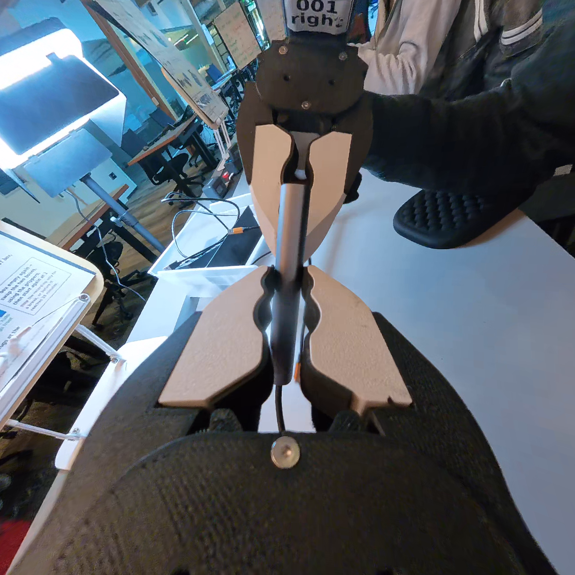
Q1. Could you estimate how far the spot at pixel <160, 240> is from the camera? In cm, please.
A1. 300.2

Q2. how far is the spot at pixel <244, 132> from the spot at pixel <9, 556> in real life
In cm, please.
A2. 190.0

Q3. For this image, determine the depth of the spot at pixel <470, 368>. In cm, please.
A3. 24.3

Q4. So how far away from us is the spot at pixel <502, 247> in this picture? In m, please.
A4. 0.306

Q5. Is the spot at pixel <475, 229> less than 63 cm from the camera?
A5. Yes.

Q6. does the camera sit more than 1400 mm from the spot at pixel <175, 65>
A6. No.

